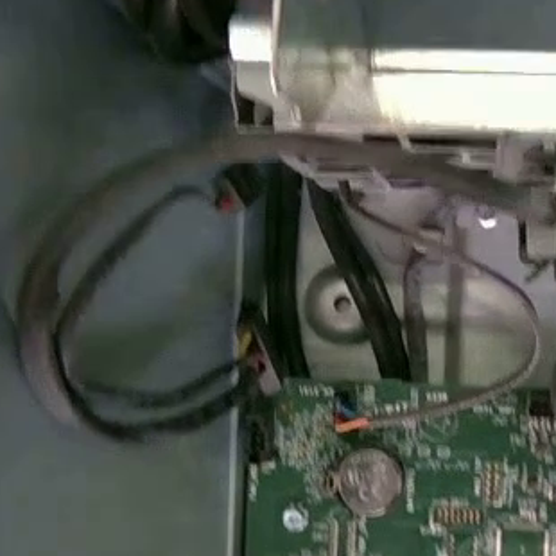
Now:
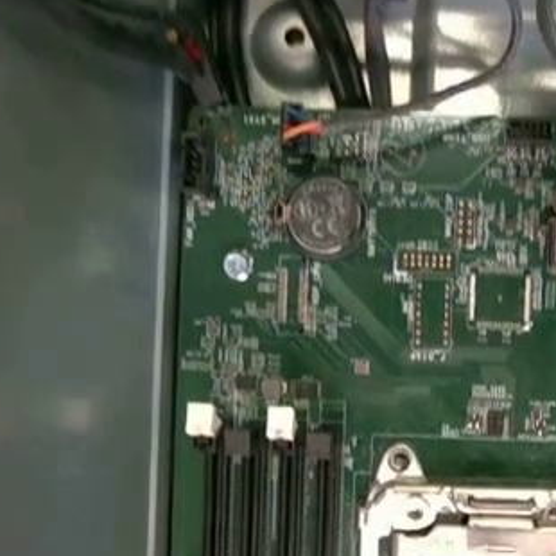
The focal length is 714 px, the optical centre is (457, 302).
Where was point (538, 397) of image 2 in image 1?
out of view
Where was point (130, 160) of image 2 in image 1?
[206, 460]
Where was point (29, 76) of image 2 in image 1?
[135, 467]
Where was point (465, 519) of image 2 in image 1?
out of view
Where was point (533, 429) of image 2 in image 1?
out of view
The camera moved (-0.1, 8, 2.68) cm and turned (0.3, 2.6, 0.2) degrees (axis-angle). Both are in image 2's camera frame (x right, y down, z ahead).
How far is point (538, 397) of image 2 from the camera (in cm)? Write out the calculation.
In image 1: out of view, so can't triangulate
Depth ≈ 19.7 cm
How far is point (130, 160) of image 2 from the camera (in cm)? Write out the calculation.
In image 1: (206, 460)
Lens distortion: small
With the camera's turn undone = (206, 460) rotated by (-0.3, -2.6, -0.2) degrees = (169, 468)
Disparity in y = 468 - 160 = 308 px
Pixels from centre = 468 - 302 = 166 px
Depth = (focal length * move down - pixels from centre * move ahead) / disparity = (714 * 8 - 166 * 2.68) / 308 = (5712 - 444.88) / 308 = 5267.12 / 308 = 17.1 cm
